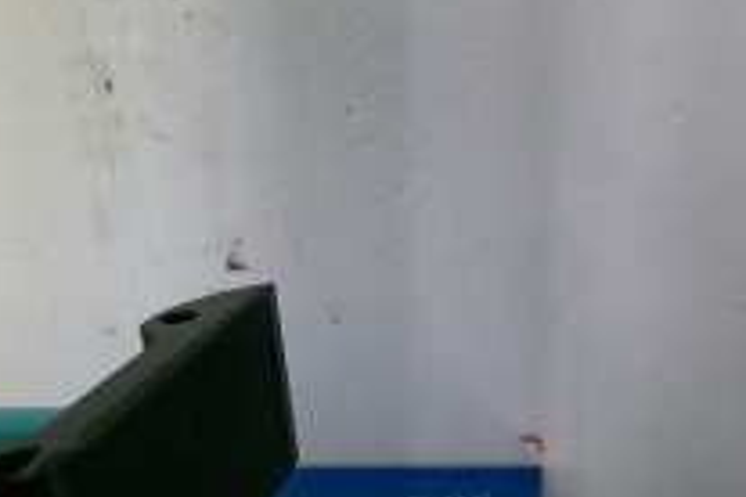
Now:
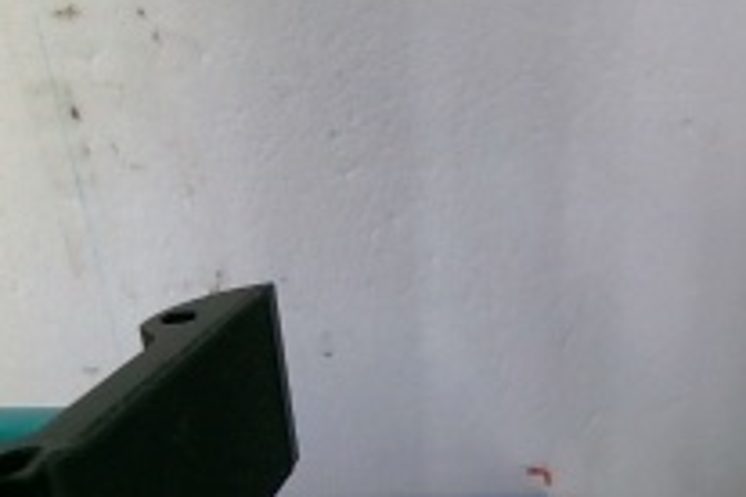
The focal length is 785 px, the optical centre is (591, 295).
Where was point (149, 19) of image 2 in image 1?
[182, 0]
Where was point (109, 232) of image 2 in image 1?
[135, 198]
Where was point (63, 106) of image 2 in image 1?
[98, 78]
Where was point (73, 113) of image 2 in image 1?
[107, 85]
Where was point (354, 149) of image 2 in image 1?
[368, 125]
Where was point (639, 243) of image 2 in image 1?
[631, 219]
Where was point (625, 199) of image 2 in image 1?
[618, 178]
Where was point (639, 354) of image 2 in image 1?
[629, 326]
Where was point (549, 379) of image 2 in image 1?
[544, 349]
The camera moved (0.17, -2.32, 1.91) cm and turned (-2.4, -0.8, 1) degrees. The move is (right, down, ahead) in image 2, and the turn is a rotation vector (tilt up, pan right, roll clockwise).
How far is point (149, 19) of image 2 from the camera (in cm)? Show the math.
In image 1: (182, 0)
Lens distortion: small
Without the rotation = (182, 0) rotated by (2.4, 0.8, -1) degrees = (184, -29)
Shift in y = -29 − 19 = -48 px
Pixels from centre = -29 − 295 = -324 px
Depth = (focal length × move down − pixels from centre × move ahead) ÷ shift = (785 × (-2.32) − (-324) × 1.91) ÷ (-48) = (-1821.2 − (-618.84)) ÷ (-48) = -1202.36 ÷ (-48) = 25.0 cm
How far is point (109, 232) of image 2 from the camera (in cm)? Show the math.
In image 1: (135, 198)
Lens distortion: small
Without the rotation = (135, 198) rotated by (2.4, 0.8, -1) degrees = (145, 173)
Shift in y = 173 − 232 = -59 px
Pixels from centre = 173 − 295 = -122 px
Depth = (focal length × move down − pixels from centre × move ahead) ÷ shift = (785 × (-2.32) − (-122) × 1.91) ÷ (-59) = (-1821.2 − (-233.02)) ÷ (-59) = -1588.18 ÷ (-59) = 26.9 cm
